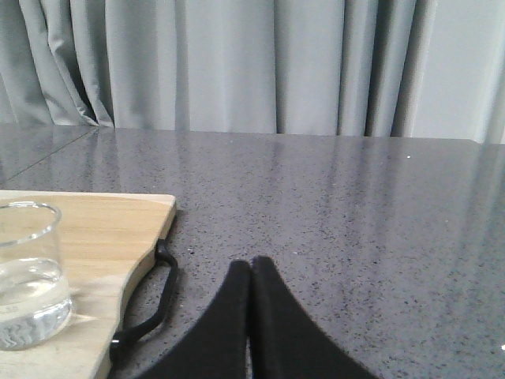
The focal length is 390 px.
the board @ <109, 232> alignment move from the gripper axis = left: 11.4 centimetres and down: 7.5 centimetres
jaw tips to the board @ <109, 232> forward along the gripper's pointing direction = 17.6 centimetres
